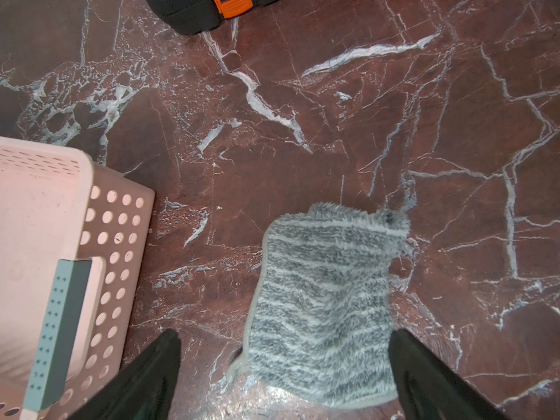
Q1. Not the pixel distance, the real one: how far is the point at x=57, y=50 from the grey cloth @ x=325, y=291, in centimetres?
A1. 38.5

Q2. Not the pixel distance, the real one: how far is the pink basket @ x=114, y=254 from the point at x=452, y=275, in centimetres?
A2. 27.2

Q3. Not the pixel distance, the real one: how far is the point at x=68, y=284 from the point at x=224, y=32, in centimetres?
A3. 24.9

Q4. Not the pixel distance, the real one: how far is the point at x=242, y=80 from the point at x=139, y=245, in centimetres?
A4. 17.8

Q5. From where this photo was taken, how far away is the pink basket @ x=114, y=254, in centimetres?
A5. 18.8

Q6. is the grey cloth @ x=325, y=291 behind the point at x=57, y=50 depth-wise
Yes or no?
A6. No

